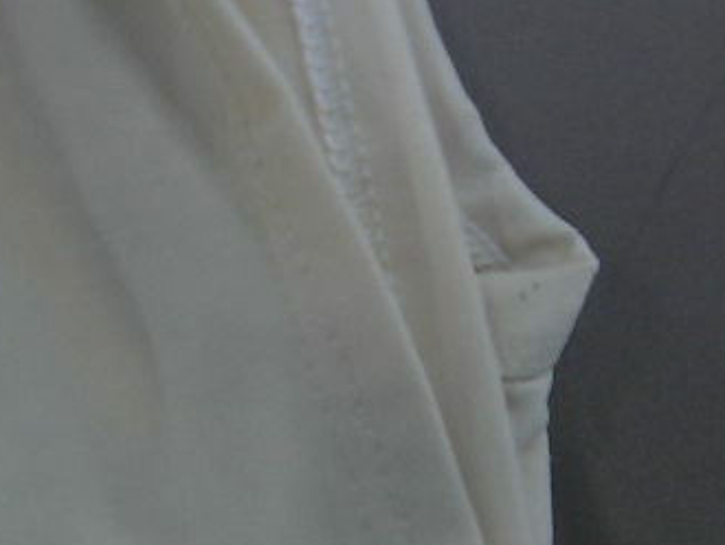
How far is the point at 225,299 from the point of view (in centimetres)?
17.1

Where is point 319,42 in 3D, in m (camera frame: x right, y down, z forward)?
(-0.007, -0.039, 0.175)

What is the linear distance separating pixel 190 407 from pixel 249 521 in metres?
0.02

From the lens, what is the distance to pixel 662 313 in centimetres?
18.3

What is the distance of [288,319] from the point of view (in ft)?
0.56

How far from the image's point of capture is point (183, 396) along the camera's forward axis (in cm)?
16.9

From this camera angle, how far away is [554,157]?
181 millimetres

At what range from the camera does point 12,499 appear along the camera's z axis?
164mm

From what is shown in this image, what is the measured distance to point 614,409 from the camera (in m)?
0.18

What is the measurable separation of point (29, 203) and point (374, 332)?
62mm

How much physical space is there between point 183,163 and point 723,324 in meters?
0.10

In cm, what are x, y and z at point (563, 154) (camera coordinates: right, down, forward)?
(3.5, -2.0, 18.1)

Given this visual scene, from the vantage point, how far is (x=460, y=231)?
6.96 inches

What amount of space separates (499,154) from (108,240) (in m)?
0.07

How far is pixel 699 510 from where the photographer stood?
0.18m

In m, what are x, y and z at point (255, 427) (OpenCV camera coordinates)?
(-0.018, 0.026, 0.170)
